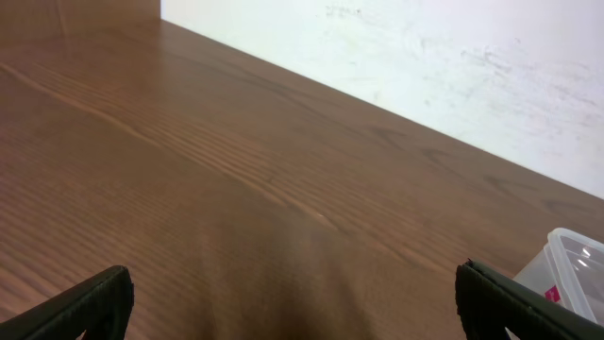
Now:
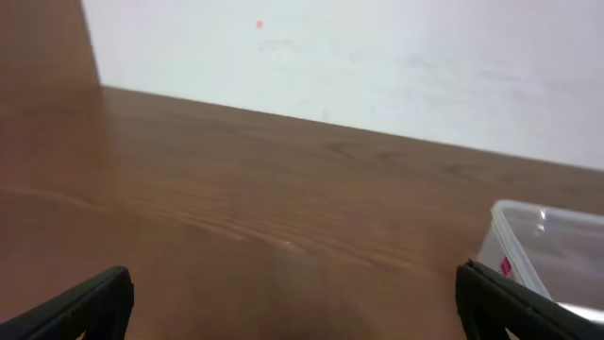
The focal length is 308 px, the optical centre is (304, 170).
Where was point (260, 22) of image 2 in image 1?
out of view
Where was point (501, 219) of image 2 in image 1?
[559, 247]
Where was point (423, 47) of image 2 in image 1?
[501, 48]
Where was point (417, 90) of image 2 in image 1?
[481, 92]
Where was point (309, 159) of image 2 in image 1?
[353, 138]
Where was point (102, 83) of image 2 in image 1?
[162, 16]
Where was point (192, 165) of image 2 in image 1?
[239, 118]
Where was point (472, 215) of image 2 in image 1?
[509, 234]
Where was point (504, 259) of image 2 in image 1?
[552, 287]
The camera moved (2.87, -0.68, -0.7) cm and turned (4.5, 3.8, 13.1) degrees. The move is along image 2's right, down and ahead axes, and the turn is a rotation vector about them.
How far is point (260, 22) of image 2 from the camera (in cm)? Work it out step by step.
In image 1: out of view, so can't triangulate
Estimated depth ≈ 54.5 cm
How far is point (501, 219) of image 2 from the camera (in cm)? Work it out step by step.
In image 1: (559, 247)
Lens distortion: small
Corrected for the turn = (559, 247) rotated by (-4.5, -3.8, -13.1) degrees = (543, 212)
Shift in x = 543 - 501 = 42 px
Pixels from centre = 543 - 304 = 239 px
Depth = (focal length · move right - pixels from centre · move ahead) / shift = (308 · 2.87 - 239 · (-0.7)) / 42 = (883.96 - (-167.3)) / 42 = 1051.26 / 42 = 25.0 cm
